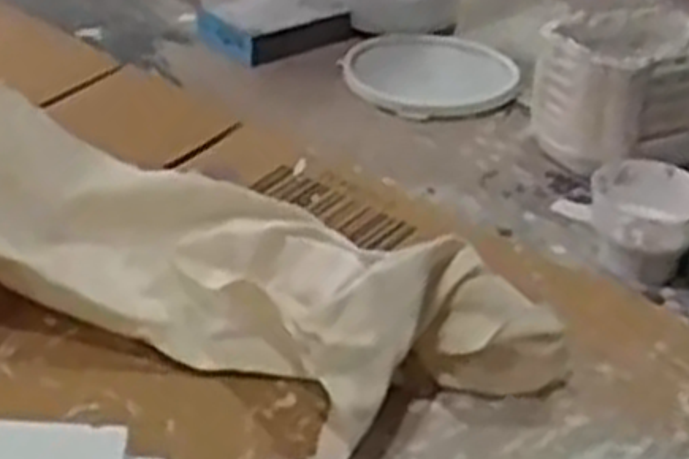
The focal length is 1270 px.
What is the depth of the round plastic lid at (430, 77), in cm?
94.7
